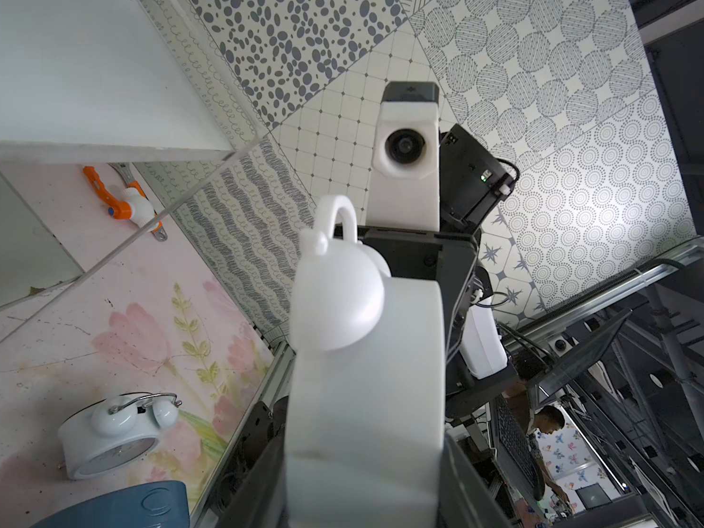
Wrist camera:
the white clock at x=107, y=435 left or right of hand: Left.
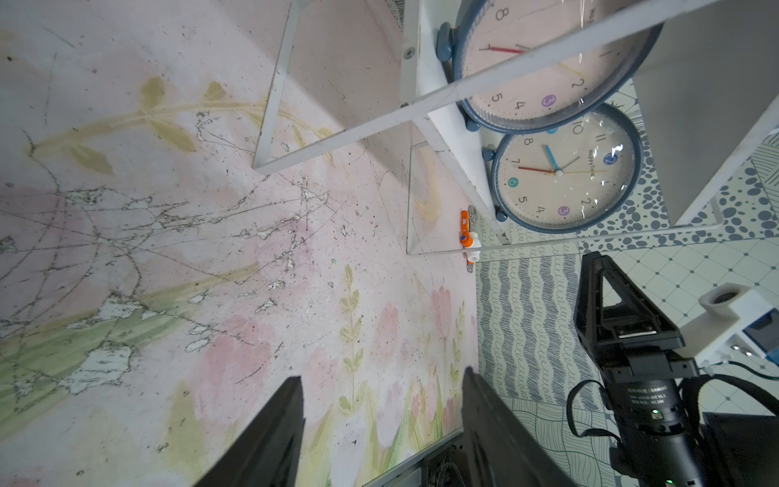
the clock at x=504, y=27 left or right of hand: Right.
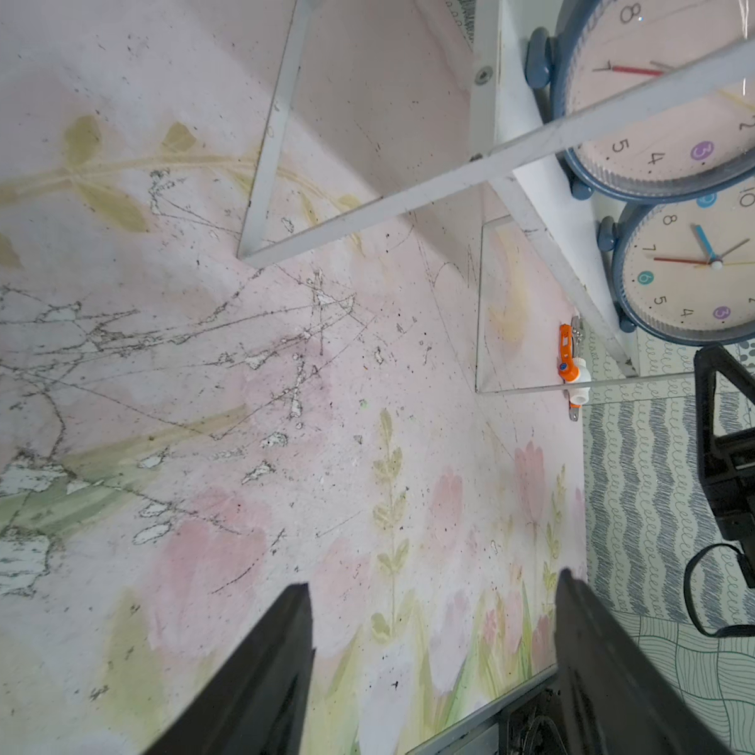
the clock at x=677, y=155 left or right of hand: Right.
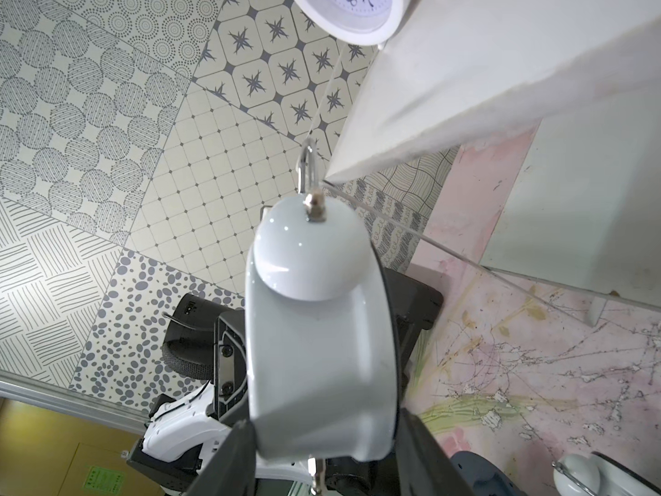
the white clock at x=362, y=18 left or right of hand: Right.
